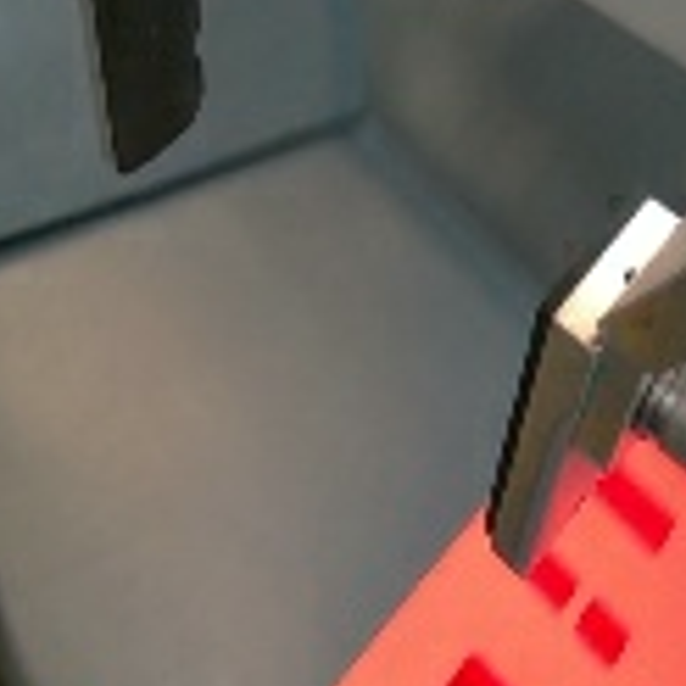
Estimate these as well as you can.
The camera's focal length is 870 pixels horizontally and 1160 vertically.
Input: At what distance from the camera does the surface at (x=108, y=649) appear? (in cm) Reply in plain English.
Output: The range from the camera to the surface at (x=108, y=649) is 31.7 cm.
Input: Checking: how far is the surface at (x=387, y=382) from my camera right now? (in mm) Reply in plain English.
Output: From where the picture was taken, the surface at (x=387, y=382) is about 474 mm away.
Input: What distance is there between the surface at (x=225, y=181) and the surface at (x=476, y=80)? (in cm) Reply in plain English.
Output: Between the surface at (x=225, y=181) and the surface at (x=476, y=80), the distance is 17.8 cm.
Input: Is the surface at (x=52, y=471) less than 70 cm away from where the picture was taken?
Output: yes
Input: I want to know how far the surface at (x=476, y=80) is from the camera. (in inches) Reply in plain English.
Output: The distance from the camera to the surface at (x=476, y=80) is 23.3 in.
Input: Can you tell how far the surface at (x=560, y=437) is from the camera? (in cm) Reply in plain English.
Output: From where the picture was taken, the surface at (x=560, y=437) is about 11.2 cm away.
